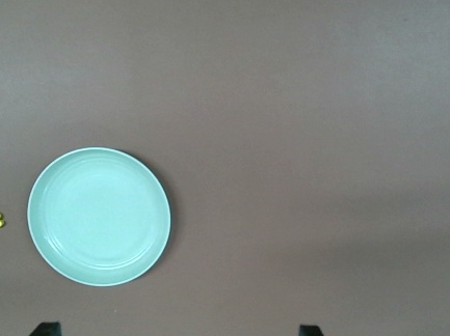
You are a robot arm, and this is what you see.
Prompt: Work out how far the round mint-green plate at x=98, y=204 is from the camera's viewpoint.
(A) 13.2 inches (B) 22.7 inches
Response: (B) 22.7 inches

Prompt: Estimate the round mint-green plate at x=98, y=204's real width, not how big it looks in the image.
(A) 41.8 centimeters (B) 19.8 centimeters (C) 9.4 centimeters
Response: (B) 19.8 centimeters

